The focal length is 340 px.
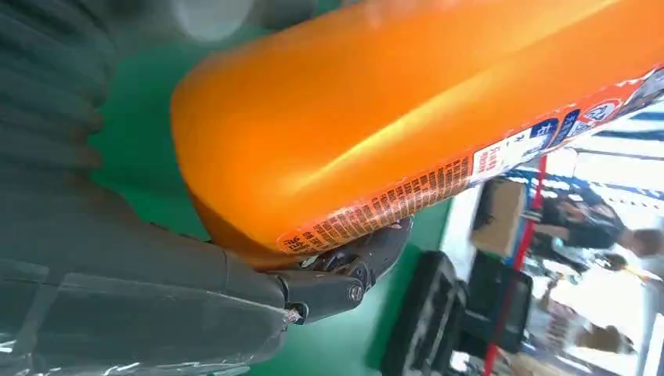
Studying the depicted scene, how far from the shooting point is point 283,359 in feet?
1.162

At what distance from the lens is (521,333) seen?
146.3cm
